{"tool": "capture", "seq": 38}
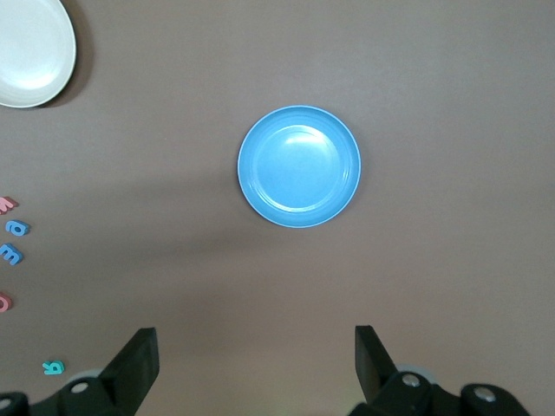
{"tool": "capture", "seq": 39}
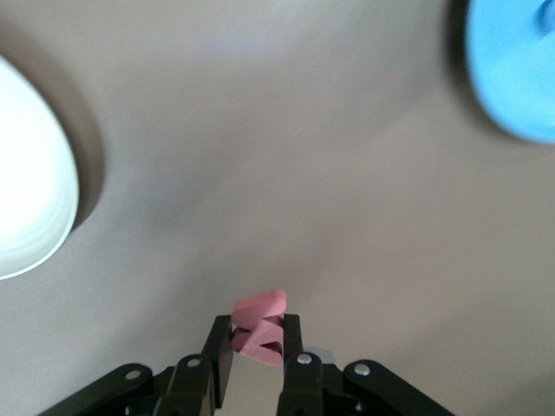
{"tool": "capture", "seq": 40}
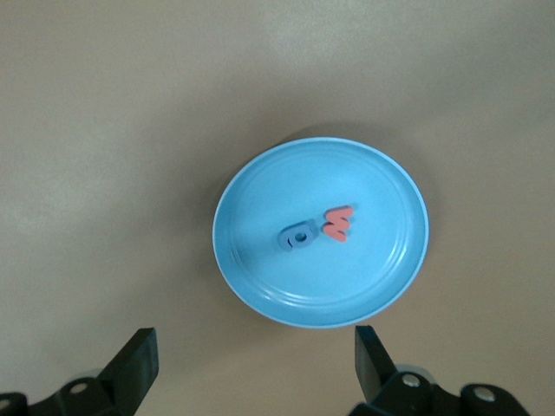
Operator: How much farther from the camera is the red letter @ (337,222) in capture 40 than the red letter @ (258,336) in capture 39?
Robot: 0.166 meters
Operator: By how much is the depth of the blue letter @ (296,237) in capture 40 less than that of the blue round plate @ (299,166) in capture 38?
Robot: 0.230 meters
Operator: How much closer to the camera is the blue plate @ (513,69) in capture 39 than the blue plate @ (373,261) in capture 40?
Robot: 0.082 meters
